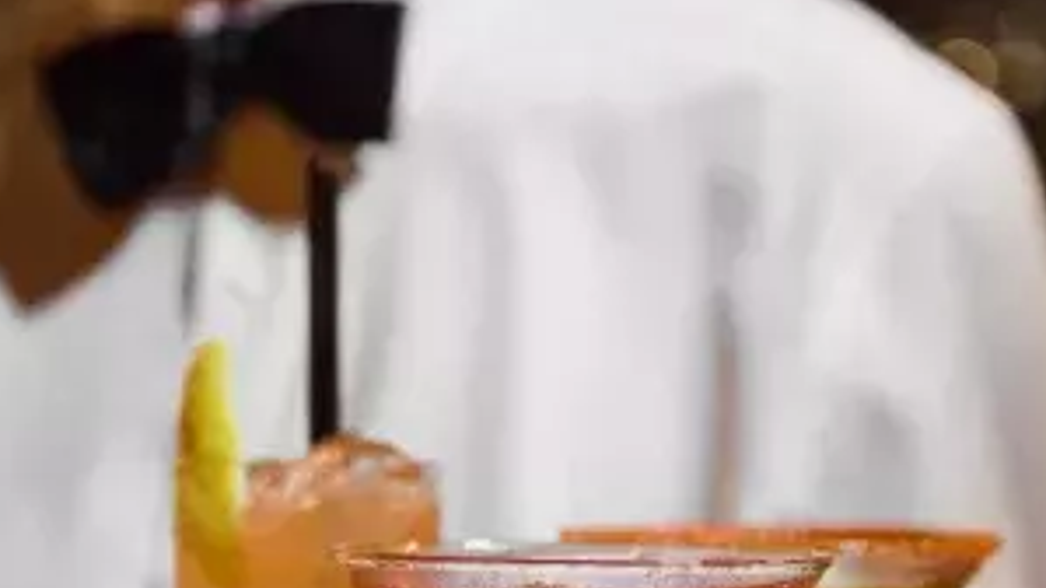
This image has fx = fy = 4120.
the black bow tie max extent: 9.9 cm
object width the black straw: 0.6 cm
the black bow tie depth estimate: 118.7 cm
the black straw distance to camera: 100.2 cm
the black bow tie at (208, 82)–the black straw at (323, 302) distance: 20.2 cm
